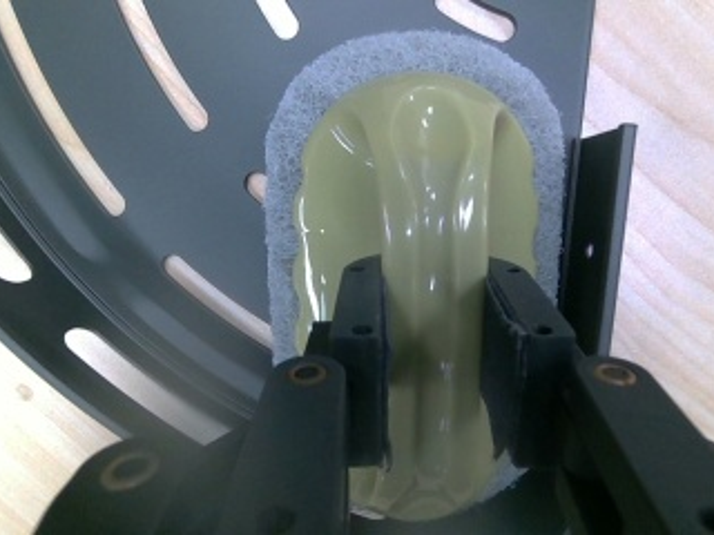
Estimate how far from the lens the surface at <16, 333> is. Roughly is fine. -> 5 in
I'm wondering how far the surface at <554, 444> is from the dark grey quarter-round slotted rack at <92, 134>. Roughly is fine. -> 6 in
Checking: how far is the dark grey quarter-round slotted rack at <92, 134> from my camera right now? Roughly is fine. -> 6 in
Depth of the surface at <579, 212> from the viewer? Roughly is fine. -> 5 in
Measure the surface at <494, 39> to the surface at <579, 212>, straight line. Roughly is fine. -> 2 in
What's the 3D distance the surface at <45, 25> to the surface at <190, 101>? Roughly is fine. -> 2 in
